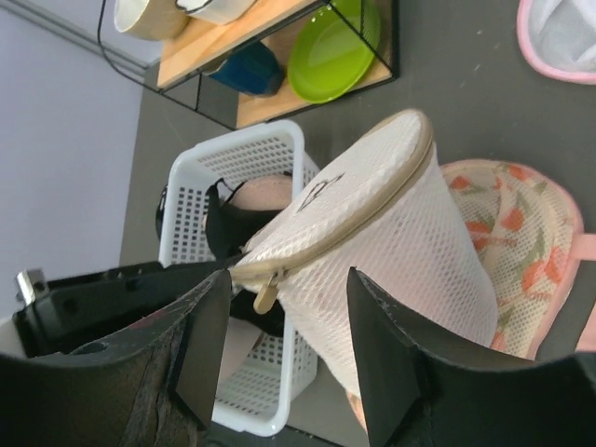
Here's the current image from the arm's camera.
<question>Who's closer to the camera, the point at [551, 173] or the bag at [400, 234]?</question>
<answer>bag at [400, 234]</answer>
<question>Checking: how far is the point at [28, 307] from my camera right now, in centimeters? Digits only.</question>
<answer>18.0</answer>
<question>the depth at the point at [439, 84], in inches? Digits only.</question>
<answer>16.7</answer>
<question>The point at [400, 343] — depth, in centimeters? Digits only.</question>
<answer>7.8</answer>
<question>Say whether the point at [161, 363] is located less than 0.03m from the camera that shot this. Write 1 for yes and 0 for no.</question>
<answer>0</answer>
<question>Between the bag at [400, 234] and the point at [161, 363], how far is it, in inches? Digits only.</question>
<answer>6.2</answer>
